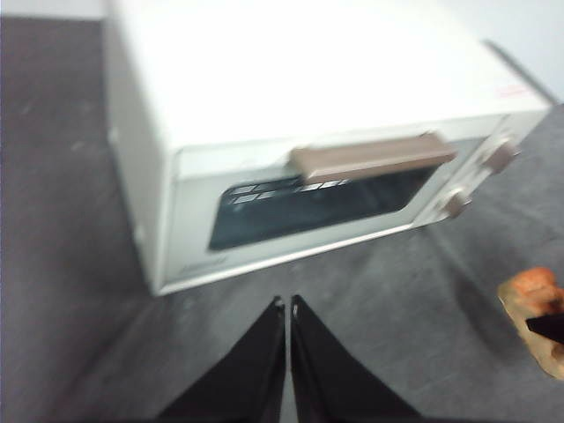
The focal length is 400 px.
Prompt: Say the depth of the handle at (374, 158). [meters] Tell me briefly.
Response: The handle at (374, 158) sits about 0.277 metres away.

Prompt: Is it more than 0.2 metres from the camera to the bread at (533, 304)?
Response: Yes

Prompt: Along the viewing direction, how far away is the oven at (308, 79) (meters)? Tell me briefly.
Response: Maybe 0.289 metres.

